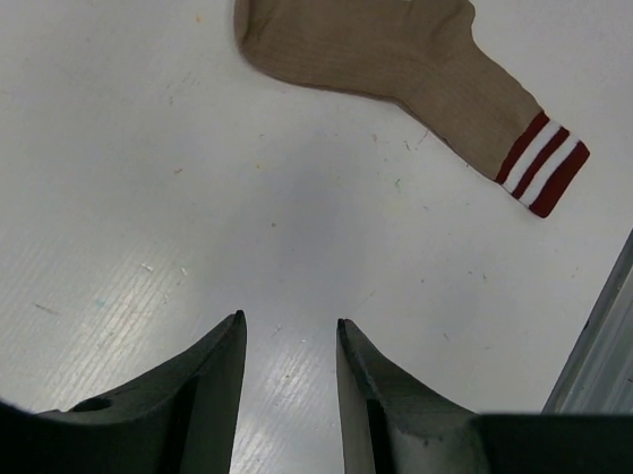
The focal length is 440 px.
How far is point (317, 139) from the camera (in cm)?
32.8
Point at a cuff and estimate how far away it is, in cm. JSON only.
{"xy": [542, 161], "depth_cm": 36.3}
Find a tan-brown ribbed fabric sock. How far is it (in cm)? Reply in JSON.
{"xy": [409, 53], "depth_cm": 33.6}
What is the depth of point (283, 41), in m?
0.311
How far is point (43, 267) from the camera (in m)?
0.287
